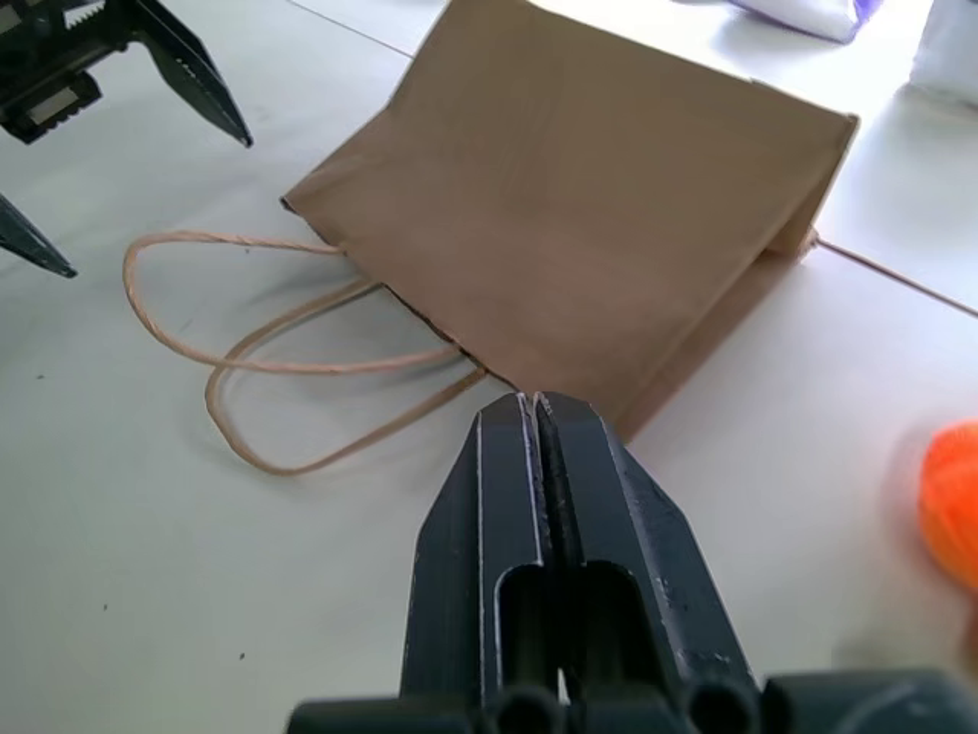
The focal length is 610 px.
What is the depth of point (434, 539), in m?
0.07
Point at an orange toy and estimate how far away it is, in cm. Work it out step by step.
Location: (949, 477)
Endpoints: (948, 428), (948, 571)
Span in pixels = 571 - 428 = 143 px
Physical span: about 4.5 cm
Depth = focal length * physical span / span in pixels = 610 * 4.5 / 143 = 19.2 cm
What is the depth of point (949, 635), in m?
0.18
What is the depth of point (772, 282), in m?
0.27
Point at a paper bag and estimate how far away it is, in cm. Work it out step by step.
Location: (589, 214)
Endpoints: (447, 338), (682, 60)
Span in pixels = sqrt((682 - 447)^2 + (338 - 60)^2) = 364 px
Physical span: about 14.2 cm
Depth = focal length * physical span / span in pixels = 610 * 14.2 / 364 = 23.8 cm
